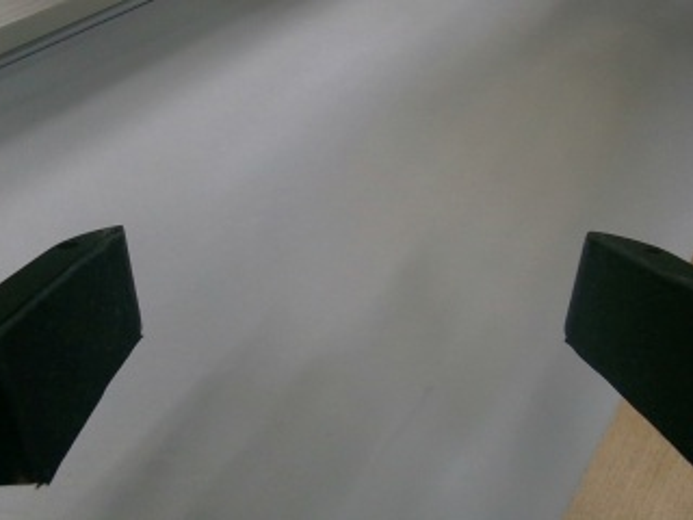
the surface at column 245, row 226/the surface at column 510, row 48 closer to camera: the surface at column 245, row 226
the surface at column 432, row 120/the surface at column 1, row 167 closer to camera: the surface at column 1, row 167
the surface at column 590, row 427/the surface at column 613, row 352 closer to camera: the surface at column 613, row 352
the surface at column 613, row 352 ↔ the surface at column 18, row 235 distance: 17 centimetres
